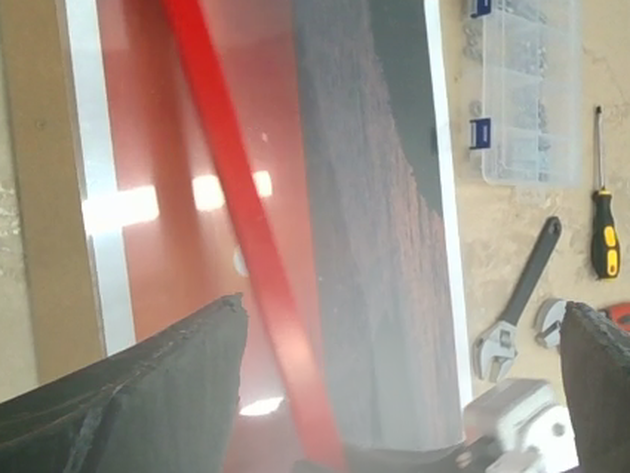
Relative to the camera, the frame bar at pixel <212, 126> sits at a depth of 41.6 cm.
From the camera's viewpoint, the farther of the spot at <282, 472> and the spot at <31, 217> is the spot at <282, 472>.
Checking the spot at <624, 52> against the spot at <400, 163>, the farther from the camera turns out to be the spot at <624, 52>.
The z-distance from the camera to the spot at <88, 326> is 39.6 cm.
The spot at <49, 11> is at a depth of 38.0 cm.
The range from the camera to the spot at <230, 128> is 42.0 cm.
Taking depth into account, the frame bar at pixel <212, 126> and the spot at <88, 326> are 13.7 cm apart.
